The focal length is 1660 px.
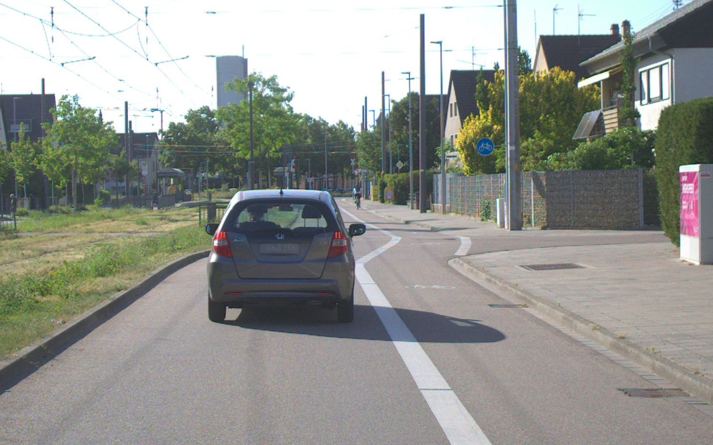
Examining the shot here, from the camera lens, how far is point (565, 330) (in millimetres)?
18499

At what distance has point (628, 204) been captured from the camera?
169 feet

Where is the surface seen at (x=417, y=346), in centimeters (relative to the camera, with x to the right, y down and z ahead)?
(61, 123, 1670)

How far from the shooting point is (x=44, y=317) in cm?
1860

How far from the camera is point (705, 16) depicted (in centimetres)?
5445

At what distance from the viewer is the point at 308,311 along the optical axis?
18645mm

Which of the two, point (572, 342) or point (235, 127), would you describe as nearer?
point (572, 342)

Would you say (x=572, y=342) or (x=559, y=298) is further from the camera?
(x=559, y=298)

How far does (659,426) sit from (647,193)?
40.5 metres

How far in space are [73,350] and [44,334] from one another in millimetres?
578

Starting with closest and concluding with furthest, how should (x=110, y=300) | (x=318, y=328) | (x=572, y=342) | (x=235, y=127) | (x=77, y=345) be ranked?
1. (x=77, y=345)
2. (x=572, y=342)
3. (x=318, y=328)
4. (x=110, y=300)
5. (x=235, y=127)

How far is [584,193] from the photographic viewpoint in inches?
2077

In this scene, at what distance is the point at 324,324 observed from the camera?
18953 mm

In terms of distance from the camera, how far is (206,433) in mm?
10811

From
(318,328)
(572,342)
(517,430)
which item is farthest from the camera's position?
(318,328)

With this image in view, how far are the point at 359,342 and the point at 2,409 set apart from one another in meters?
5.93

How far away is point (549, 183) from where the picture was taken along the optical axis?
5482 cm

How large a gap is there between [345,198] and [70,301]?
13.6 ft

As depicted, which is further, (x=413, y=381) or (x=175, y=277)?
(x=175, y=277)

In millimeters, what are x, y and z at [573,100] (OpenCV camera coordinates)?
(10391, -5815, 79709)

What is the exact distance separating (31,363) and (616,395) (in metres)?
4.81

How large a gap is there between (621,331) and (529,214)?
1474 inches

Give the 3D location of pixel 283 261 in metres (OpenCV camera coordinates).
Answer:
(-0.78, 0.41, 17.82)
